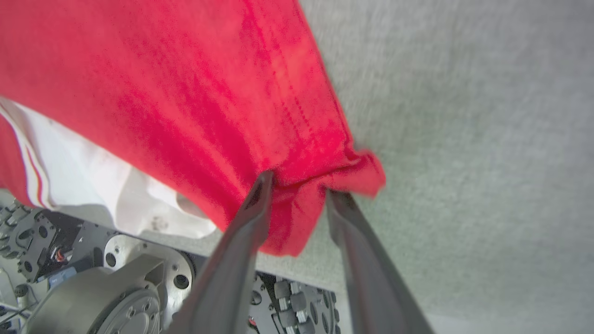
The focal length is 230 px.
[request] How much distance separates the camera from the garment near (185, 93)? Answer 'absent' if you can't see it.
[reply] 4.3 in
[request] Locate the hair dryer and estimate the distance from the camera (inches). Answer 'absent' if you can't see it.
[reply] absent
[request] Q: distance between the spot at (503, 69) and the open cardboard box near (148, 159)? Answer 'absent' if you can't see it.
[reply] absent
